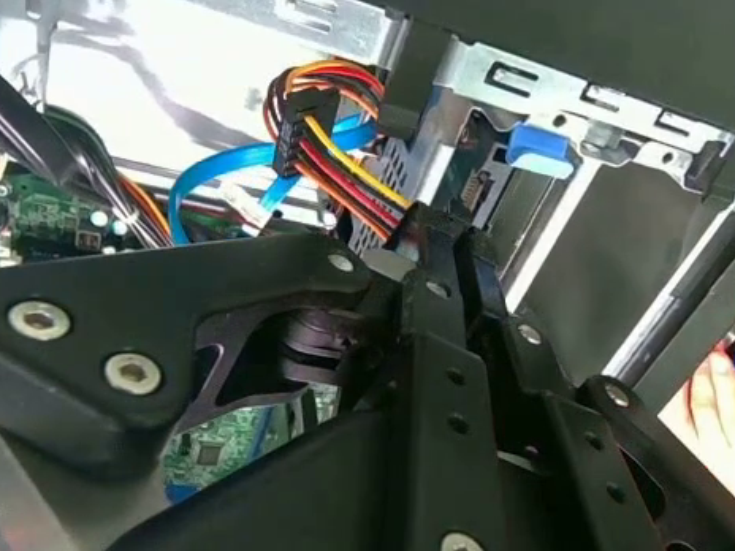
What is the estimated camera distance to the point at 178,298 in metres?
0.089

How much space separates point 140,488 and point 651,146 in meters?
0.150

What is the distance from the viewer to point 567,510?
0.271 feet

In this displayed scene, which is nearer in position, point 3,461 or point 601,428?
point 3,461

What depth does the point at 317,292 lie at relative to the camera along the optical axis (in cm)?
10.7

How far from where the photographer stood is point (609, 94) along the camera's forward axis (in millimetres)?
143

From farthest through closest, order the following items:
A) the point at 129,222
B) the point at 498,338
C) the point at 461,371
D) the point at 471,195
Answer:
the point at 129,222, the point at 471,195, the point at 498,338, the point at 461,371

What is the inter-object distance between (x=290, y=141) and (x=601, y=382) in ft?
0.311

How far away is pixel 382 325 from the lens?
11.7cm

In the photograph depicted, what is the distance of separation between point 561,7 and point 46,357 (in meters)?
0.113

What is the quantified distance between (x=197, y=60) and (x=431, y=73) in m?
0.192

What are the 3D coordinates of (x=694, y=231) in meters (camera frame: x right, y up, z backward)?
(0.098, 0.013, -0.182)

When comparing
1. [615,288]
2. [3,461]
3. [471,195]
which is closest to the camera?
[3,461]

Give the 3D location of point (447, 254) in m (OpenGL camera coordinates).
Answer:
(0.018, 0.005, -0.141)

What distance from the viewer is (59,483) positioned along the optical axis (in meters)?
0.069

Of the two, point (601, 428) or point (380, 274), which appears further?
point (380, 274)

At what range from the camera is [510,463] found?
94 millimetres

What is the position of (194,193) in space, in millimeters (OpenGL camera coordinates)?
(-88, 42, -326)

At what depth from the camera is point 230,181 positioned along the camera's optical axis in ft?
0.881

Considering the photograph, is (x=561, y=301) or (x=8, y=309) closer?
(x=8, y=309)

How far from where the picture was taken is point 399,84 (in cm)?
13.6

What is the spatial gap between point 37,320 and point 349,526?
43 mm

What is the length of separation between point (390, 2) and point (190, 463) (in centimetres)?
38.4
